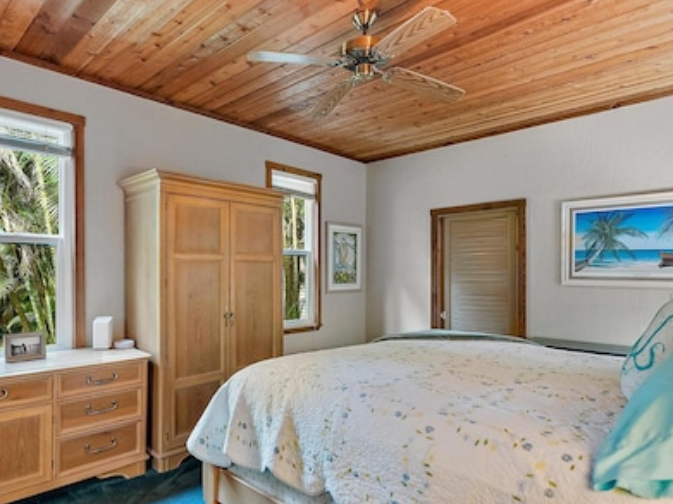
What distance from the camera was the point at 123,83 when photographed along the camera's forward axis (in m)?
3.23

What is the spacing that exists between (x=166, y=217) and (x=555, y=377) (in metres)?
2.39

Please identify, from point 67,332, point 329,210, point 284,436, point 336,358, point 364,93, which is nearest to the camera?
point 284,436

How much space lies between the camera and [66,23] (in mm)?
2446

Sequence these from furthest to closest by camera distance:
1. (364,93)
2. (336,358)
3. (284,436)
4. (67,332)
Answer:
(364,93), (67,332), (336,358), (284,436)

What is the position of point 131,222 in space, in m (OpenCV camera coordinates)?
(-1.49, -0.20, 3.16)

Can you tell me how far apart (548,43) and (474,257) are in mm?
2166

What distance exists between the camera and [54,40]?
2.61 m

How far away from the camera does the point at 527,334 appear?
13.8 ft

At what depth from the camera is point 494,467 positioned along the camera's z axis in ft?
4.40

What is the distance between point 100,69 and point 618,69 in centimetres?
344

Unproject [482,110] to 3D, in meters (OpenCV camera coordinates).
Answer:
(1.17, -1.14, 3.95)

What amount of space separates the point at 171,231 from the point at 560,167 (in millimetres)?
3272

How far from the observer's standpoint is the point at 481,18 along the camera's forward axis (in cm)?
257

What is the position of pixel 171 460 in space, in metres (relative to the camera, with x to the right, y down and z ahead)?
(-1.12, 1.40, 2.87)

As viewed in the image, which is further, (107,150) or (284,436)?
(107,150)

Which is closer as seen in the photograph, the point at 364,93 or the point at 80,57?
the point at 80,57

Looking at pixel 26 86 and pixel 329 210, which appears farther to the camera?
pixel 329 210

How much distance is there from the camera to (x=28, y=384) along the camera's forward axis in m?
2.29

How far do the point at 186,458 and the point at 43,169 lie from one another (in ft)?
7.25

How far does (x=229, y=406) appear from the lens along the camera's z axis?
2122 millimetres

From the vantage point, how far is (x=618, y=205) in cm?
384

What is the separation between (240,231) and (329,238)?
1651 millimetres
